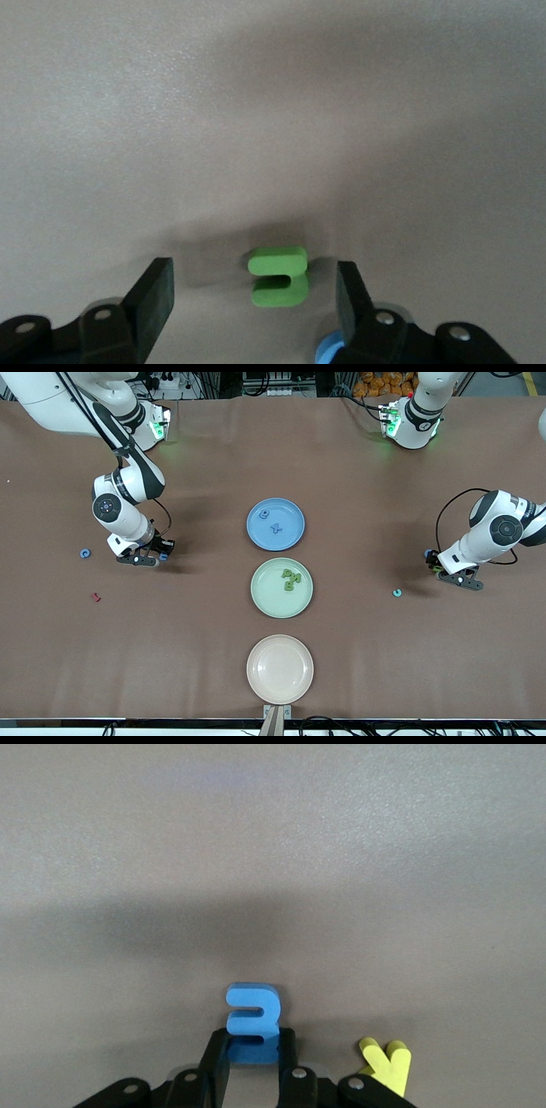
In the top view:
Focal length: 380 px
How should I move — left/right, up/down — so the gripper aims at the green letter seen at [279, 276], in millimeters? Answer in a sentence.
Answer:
To center the green letter seen at [279, 276] on the tool axis, the gripper moves 11 mm right and 5 mm up.
